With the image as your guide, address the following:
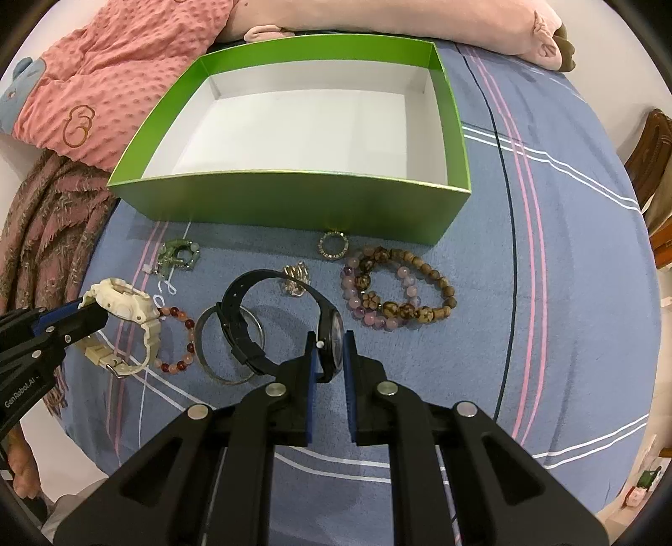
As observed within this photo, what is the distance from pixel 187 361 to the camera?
0.578ft

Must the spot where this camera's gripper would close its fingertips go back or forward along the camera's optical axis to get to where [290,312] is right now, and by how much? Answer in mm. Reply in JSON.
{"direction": "forward", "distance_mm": 54}

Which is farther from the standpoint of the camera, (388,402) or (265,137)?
(265,137)

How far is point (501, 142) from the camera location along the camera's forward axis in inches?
8.40

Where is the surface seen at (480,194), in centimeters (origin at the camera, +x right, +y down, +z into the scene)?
(13.4, -7.2, 19.7)

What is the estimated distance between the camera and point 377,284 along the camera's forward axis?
18.4 cm

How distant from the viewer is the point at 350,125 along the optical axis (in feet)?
0.75

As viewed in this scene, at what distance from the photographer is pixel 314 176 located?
0.428 ft

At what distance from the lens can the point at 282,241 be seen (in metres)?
0.20

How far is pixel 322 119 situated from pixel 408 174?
10.9 centimetres

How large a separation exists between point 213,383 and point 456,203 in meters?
0.21

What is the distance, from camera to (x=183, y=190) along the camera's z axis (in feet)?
0.52

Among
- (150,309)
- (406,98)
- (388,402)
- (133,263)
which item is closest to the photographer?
(388,402)

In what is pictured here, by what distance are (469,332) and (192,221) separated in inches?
9.90

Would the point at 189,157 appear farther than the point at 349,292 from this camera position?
Yes

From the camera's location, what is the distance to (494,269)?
17.8 cm

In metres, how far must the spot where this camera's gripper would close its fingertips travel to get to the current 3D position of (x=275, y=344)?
0.07

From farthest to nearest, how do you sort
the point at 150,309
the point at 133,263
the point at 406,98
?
the point at 406,98 → the point at 133,263 → the point at 150,309

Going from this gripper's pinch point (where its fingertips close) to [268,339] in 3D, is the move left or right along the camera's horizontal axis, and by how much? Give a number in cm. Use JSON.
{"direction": "left", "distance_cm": 4.7}

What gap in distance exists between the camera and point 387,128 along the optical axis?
0.732 feet

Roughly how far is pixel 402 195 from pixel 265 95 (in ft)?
0.82

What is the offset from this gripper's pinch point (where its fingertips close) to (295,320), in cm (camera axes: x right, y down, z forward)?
(-2.7, -0.4, 5.2)

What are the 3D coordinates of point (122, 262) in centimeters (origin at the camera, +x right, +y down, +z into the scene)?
(-22.6, -1.3, 21.3)

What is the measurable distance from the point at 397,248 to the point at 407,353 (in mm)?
78

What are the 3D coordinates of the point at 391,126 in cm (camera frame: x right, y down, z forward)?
(6.0, -14.8, 22.4)

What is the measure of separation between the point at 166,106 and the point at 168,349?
24.8 cm

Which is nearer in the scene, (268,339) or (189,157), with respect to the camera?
(268,339)
